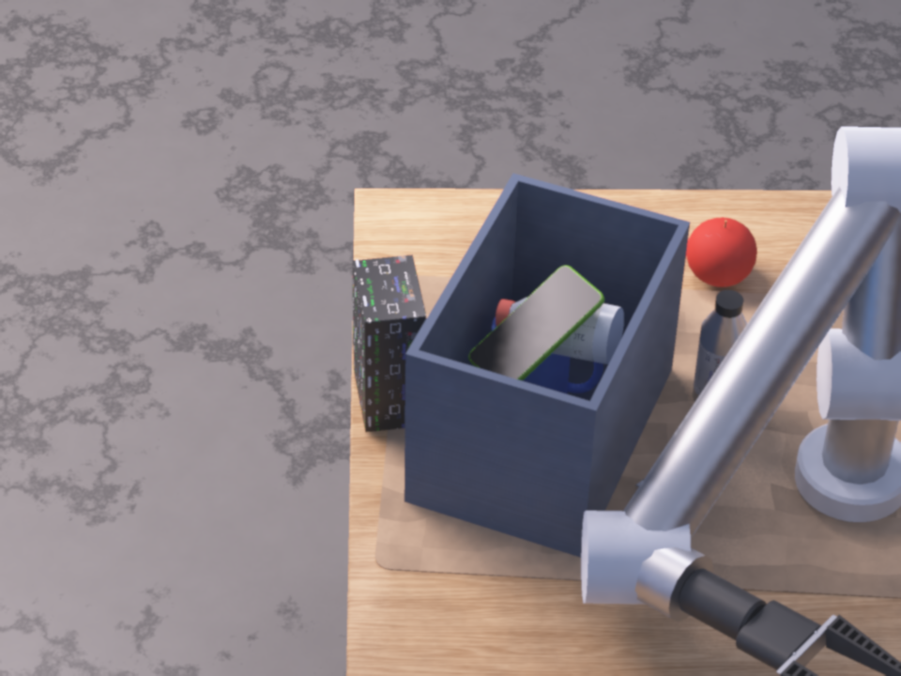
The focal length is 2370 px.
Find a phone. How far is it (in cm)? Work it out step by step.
Location: (538, 325)
Opposite edges: (490, 371), (587, 281)
Apparent size = √((587 − 490)² + (371 − 281)²) = 132 px
Real size ≈ 13.8 cm
Depth = focal length × real size ÷ apparent size = 2370 × 13.8 ÷ 132 = 247.8 cm
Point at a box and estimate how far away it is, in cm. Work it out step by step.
Location: (384, 335)
Opposite edges: (389, 257), (390, 429)
Apparent size = √((390 − 389)² + (429 − 257)²) = 172 px
Real size ≈ 19.1 cm
Depth = focal length × real size ÷ apparent size = 2370 × 19.1 ÷ 172 = 263.2 cm
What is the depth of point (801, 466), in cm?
250.8
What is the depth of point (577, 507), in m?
2.403
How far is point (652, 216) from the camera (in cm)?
250.5
